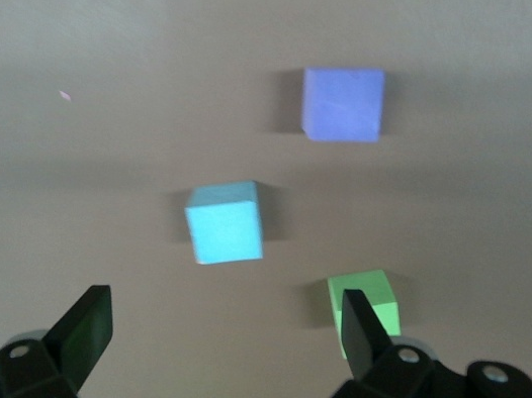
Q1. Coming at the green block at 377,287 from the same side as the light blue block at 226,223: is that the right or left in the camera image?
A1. Left

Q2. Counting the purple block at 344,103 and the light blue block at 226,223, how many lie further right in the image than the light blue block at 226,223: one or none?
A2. One

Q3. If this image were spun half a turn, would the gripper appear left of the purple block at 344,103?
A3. No

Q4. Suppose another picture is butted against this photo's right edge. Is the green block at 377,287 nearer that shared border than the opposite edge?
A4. Yes

